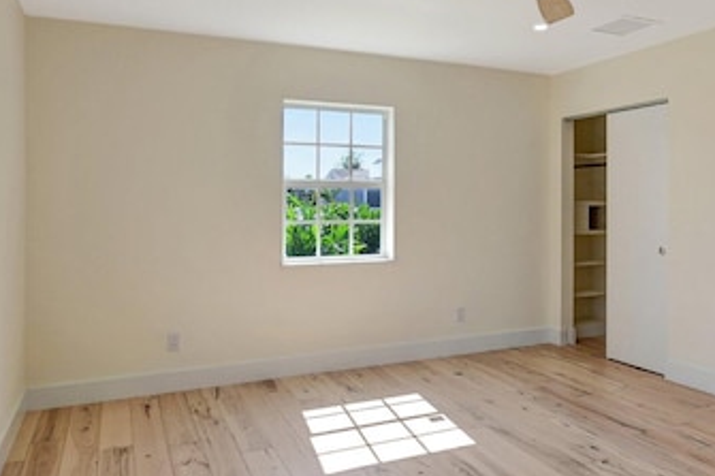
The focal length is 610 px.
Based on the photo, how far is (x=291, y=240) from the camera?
15.9 ft

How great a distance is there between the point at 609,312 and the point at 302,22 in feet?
11.3

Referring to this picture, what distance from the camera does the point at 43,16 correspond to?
3.99 metres

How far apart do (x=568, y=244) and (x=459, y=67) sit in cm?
192

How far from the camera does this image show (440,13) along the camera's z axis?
12.0ft

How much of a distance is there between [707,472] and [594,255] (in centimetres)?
331

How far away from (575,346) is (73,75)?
4598 millimetres

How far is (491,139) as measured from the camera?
532 centimetres

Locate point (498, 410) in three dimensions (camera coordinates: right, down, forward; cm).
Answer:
(91, 107, 392)

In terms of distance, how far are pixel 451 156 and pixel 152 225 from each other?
2.44m

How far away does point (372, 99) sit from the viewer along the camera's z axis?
4853 mm

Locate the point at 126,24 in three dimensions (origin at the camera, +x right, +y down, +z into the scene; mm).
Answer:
(-1546, -1458, 4127)

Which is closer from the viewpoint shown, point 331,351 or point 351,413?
point 351,413

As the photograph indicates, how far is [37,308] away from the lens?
164 inches

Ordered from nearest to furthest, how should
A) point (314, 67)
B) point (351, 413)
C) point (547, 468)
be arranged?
point (547, 468) < point (351, 413) < point (314, 67)

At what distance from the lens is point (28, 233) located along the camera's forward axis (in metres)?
4.12

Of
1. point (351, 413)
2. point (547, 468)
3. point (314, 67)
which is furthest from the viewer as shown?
point (314, 67)

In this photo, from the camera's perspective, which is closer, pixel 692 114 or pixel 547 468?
pixel 547 468

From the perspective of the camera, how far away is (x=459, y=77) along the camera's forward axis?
16.9 feet

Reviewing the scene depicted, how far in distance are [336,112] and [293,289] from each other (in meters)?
1.44

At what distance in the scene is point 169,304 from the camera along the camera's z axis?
4.42m

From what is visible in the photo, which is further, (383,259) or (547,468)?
(383,259)

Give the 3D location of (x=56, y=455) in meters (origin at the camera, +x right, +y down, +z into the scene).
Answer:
(-1.52, 1.09, 3.45)
